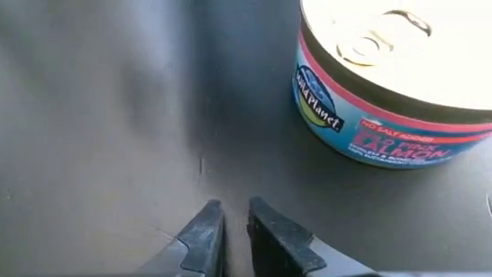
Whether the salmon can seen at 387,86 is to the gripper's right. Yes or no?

yes

